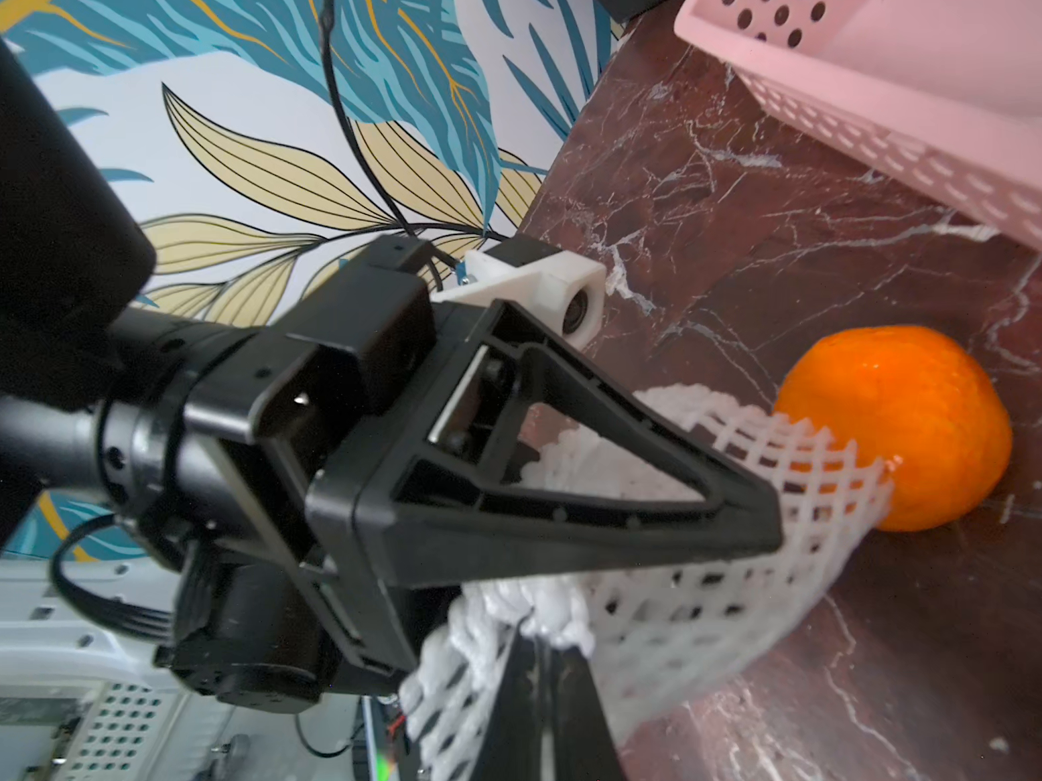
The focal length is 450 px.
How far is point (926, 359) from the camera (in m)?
0.137
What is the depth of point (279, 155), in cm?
46.8
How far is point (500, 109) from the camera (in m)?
0.548
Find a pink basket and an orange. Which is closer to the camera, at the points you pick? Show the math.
Pink basket: at (1012, 97), depth ≈ 17.9 cm
Orange: at (891, 384), depth ≈ 13.9 cm
Depths: 13.9 < 17.9
Answer: orange
